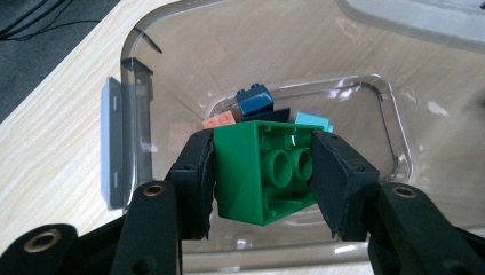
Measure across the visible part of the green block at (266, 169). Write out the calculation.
Actual span: about 3.6 cm
Edges: (266, 122), (266, 224)
Span in pixels = 224 - 122 = 102 px
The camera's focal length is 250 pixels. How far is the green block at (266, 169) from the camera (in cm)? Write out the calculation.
Depth = focal length * actual span / span in pixels = 250 * 3.6 / 102 = 8.8 cm
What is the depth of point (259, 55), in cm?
28.8
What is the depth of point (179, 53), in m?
0.194
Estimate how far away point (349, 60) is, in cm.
27.0
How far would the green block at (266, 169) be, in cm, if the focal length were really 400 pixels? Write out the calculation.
Depth = focal length * actual span / span in pixels = 400 * 3.6 / 102 = 14.1 cm
